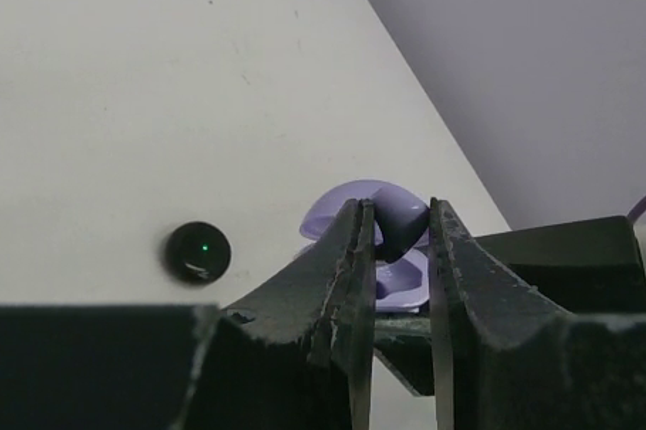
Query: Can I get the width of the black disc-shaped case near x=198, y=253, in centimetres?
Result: 4.7
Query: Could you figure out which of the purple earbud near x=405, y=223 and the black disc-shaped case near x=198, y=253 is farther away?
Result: black disc-shaped case
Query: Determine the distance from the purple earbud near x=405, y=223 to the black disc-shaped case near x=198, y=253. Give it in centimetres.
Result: 30.5
